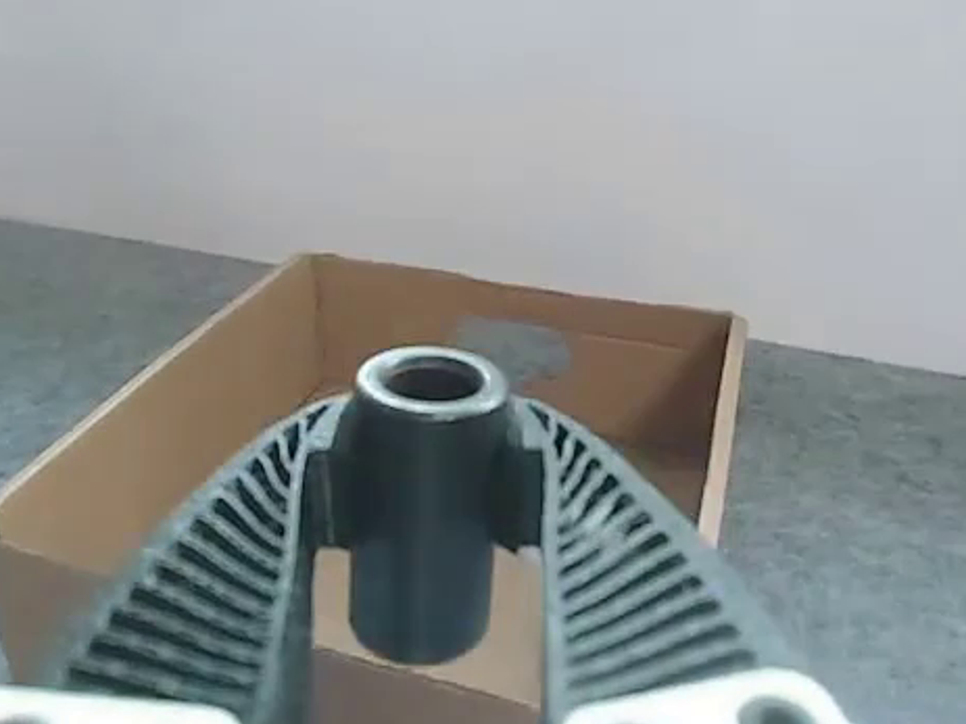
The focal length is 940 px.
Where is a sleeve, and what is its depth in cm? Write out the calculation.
Location: (422, 541)
Edges: (429, 665), (437, 348)
Size in pixels = sqrt((437 - 429)**2 + (665 - 348)**2) = 317 px
True size ~ 4.1 cm
Depth = focal length * true size / size in pixels = 940 * 4.1 / 317 = 12.2 cm
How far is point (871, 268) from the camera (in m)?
0.449
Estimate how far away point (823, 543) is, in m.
0.347
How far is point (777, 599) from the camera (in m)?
0.321
